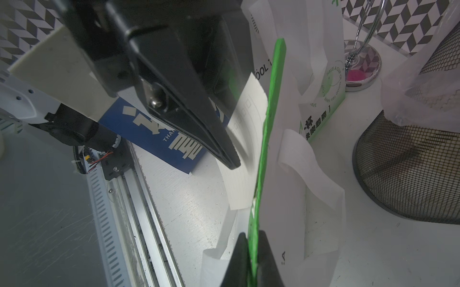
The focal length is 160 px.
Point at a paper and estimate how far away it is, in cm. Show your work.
Location: (245, 126)
Edges: (230, 209), (251, 73)
Size in the image = sqrt((251 - 230)**2 + (209 - 73)**2) = 138 px
Actual size ~ 10.0 cm
Depth = focal length * actual size / size in the image = 160 * 10.0 / 138 = 11.6 cm
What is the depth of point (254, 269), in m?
0.069
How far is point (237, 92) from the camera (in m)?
0.114
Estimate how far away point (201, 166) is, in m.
0.379
